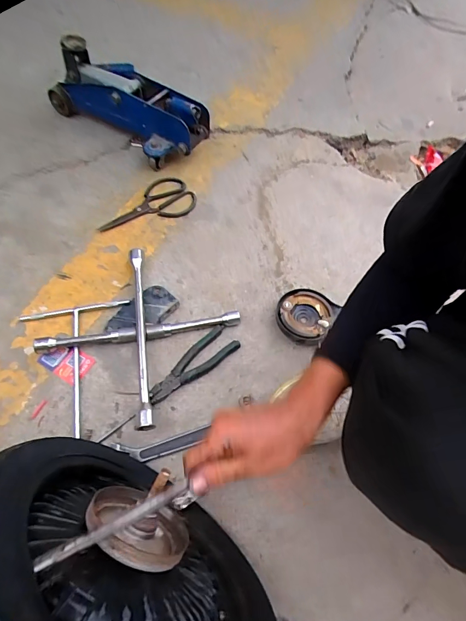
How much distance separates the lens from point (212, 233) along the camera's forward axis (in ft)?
2.557

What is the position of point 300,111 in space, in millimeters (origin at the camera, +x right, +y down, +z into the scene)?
(179, -531, 983)

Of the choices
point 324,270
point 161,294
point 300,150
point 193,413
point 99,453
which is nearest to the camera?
point 99,453

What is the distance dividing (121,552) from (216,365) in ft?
1.155

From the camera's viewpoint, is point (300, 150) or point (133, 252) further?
point (300, 150)

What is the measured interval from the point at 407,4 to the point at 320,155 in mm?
1077

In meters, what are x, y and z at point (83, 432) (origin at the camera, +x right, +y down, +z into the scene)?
(-0.235, 0.192, 0.579)

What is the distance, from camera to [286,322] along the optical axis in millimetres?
663

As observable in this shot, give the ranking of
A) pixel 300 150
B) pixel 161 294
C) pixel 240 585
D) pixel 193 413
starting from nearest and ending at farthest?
pixel 240 585 < pixel 193 413 < pixel 161 294 < pixel 300 150

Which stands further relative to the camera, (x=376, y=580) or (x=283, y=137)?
(x=283, y=137)

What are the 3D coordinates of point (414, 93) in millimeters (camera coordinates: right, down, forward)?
(544, -649, 1098)

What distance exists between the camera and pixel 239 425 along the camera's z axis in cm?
34.5

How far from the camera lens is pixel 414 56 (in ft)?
4.091

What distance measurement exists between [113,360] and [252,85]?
2.520 ft

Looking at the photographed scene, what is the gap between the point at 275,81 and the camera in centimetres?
99.9

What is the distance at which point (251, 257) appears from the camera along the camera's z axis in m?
0.759

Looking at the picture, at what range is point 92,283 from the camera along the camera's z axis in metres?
0.693

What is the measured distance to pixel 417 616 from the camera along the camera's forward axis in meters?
0.489

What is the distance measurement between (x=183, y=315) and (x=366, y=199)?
20.96 inches

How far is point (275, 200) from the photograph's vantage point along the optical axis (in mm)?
834

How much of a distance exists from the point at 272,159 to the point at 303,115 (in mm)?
205

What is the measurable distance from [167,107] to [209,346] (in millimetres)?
494
